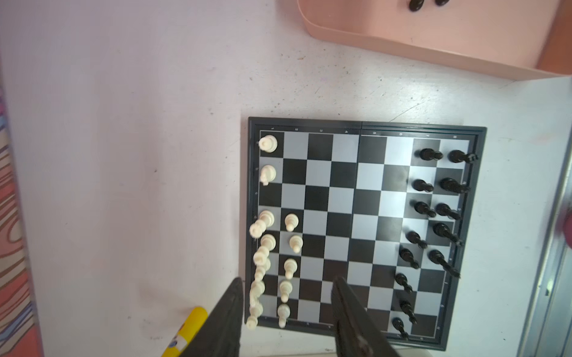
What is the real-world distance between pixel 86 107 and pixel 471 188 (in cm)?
47.8

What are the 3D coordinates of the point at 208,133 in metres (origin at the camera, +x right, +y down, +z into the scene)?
(-0.099, -0.053, 0.259)

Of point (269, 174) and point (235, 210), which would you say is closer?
point (269, 174)

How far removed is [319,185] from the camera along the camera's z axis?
233 mm

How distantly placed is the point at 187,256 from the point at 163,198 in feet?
0.275

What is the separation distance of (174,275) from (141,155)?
0.165 meters

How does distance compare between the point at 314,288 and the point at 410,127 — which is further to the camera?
the point at 314,288

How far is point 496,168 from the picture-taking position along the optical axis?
0.230 m

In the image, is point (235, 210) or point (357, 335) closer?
point (357, 335)

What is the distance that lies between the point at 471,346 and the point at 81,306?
0.566m

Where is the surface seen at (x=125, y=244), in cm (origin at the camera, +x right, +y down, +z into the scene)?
(-23.4, 9.0, 29.7)

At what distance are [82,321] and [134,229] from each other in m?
0.185

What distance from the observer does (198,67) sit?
0.812 ft

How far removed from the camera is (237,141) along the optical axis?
0.256 m

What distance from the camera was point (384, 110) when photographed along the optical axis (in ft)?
0.763

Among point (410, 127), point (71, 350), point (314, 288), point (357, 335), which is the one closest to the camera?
point (357, 335)

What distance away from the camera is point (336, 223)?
0.778 feet

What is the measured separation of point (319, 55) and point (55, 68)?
1.131 feet

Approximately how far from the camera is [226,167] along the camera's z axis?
0.263m

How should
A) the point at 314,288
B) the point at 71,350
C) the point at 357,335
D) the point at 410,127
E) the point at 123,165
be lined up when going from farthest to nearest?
the point at 71,350
the point at 123,165
the point at 314,288
the point at 410,127
the point at 357,335

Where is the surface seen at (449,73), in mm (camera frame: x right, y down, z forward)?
(178, -107, 220)

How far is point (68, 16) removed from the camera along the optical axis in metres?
0.255

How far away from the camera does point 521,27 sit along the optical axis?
205 millimetres
